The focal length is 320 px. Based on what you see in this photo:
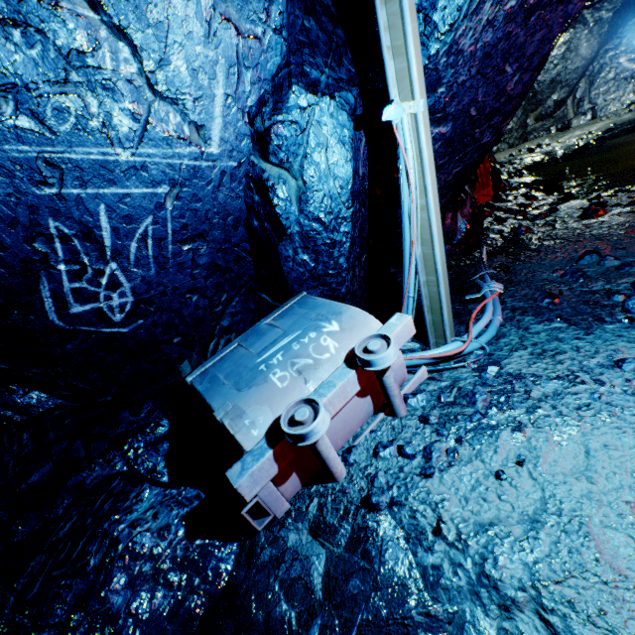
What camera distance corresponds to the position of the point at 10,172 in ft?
5.47

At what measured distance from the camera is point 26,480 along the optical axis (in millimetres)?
2455

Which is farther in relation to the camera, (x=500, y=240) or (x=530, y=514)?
(x=500, y=240)

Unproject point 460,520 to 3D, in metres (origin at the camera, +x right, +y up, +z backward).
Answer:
(0.73, -1.04, -1.62)

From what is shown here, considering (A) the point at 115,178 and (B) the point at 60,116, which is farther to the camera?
(A) the point at 115,178

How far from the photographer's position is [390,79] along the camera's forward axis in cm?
209

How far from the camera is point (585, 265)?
337cm

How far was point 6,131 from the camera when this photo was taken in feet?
5.16

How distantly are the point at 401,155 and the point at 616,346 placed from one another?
202 cm

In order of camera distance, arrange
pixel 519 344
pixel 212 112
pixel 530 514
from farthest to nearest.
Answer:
1. pixel 519 344
2. pixel 212 112
3. pixel 530 514

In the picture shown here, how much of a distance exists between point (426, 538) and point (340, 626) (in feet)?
1.82

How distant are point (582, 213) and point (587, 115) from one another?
41.5 feet

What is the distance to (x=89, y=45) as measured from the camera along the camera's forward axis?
5.23ft

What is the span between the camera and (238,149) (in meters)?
2.40

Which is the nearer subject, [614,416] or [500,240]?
[614,416]

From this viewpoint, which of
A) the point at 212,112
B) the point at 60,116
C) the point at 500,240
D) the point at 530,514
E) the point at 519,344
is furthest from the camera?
the point at 500,240

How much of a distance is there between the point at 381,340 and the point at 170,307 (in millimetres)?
1893

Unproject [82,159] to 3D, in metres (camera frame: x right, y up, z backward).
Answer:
(-1.36, 0.91, -1.83)

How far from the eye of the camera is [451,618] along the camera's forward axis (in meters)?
1.34

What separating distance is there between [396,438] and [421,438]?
0.17m

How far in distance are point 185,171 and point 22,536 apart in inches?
110

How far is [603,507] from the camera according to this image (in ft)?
4.75

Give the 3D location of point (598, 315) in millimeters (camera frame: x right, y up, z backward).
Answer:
(2293, 20, -2588)
